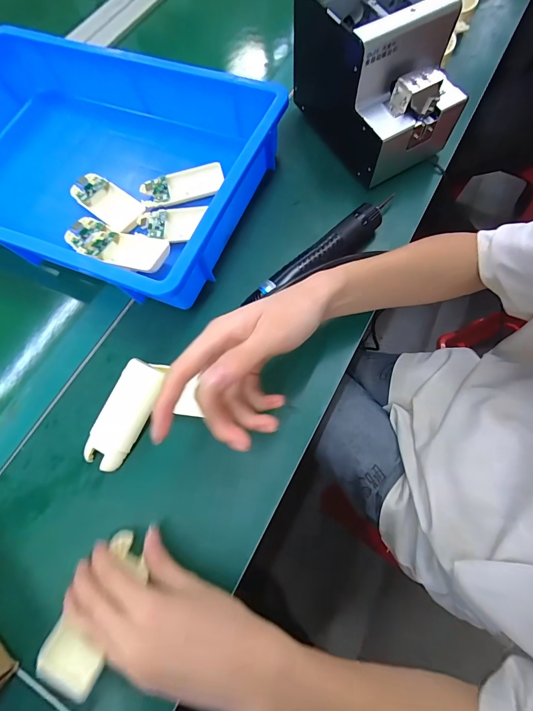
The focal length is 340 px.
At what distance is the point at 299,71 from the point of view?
40.2cm

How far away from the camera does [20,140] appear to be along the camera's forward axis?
1.748ft

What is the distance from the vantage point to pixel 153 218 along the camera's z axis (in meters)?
0.402

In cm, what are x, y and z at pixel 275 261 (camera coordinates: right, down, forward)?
(1.3, -12.2, 41.6)

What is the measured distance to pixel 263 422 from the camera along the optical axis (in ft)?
0.819

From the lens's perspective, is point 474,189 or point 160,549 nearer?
point 160,549

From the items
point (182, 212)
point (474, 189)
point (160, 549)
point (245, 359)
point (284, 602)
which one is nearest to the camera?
point (245, 359)

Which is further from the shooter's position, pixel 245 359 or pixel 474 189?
pixel 474 189

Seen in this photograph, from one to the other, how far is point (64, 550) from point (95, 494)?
4.8cm

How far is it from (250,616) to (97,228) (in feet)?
1.376

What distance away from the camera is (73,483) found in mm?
356

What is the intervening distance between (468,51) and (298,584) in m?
1.249

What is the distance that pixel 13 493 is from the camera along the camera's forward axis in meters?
0.353

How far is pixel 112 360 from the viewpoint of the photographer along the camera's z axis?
0.382 meters

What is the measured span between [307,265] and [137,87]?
0.357 metres

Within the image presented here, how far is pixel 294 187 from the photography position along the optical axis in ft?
1.388

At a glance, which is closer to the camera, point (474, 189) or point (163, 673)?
point (163, 673)

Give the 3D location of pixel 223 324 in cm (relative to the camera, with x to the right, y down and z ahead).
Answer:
(-2.9, -2.5, 24.0)

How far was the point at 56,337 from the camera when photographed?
41.6 cm

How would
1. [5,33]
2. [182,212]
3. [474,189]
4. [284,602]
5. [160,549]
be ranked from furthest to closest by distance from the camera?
[474,189] > [284,602] > [5,33] > [182,212] > [160,549]

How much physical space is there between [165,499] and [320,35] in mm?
512

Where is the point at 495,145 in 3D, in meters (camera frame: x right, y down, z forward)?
(0.551, -0.510, 0.731)

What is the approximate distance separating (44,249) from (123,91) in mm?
293
